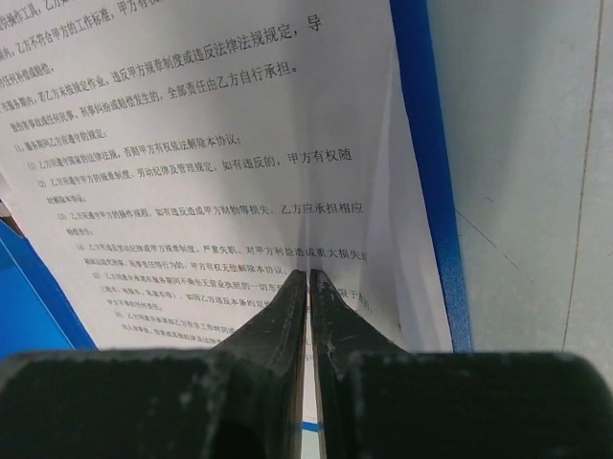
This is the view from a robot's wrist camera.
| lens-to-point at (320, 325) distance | 9.4 centimetres |
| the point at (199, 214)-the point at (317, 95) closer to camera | the point at (317, 95) |
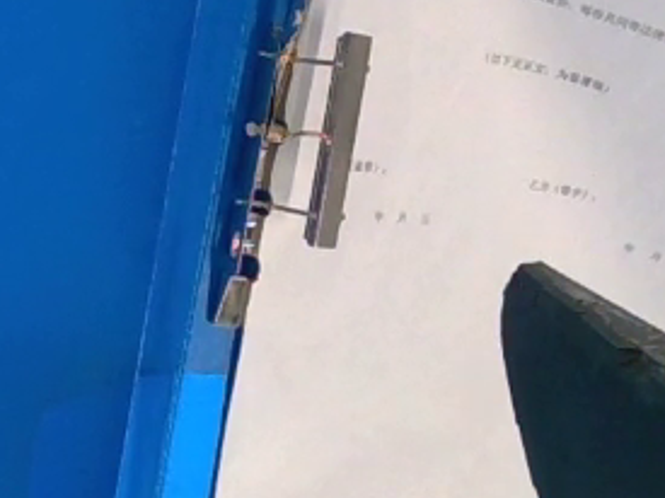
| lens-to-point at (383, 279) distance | 38.0 centimetres |
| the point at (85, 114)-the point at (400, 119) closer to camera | the point at (85, 114) |
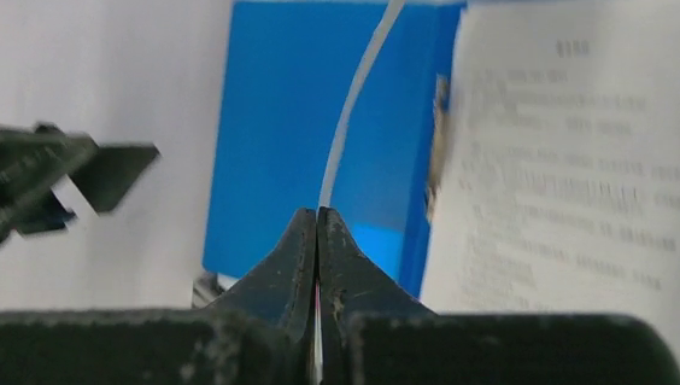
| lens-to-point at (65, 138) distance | 36.1 centimetres |
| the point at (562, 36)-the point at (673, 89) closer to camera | the point at (673, 89) |
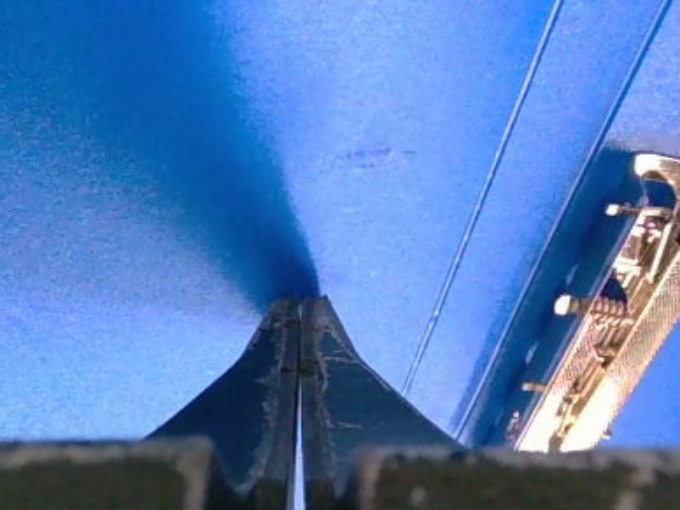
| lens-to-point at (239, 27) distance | 11.0 centimetres |
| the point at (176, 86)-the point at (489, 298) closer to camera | the point at (176, 86) |
